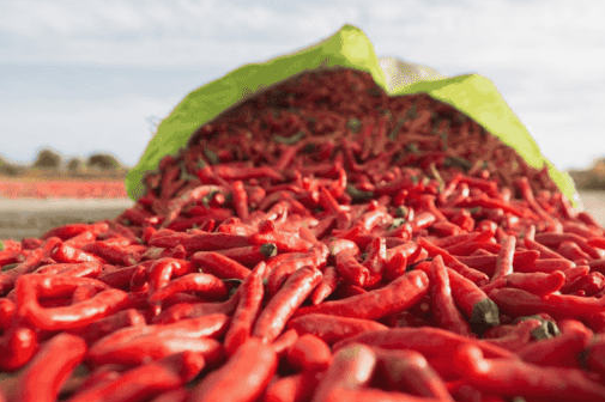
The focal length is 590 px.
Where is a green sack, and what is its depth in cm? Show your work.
Pixel: (321, 58)
Edges: (181, 104), (512, 111)
Size in the image = √((512 - 181)² + (111 - 104)²) = 331 px
Real size ≈ 48.0 cm
Depth = focal length × real size / size in the image = 590 × 48.0 / 331 = 85.6 cm
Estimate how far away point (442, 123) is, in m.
0.90
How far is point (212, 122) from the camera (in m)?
0.87
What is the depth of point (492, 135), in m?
0.90
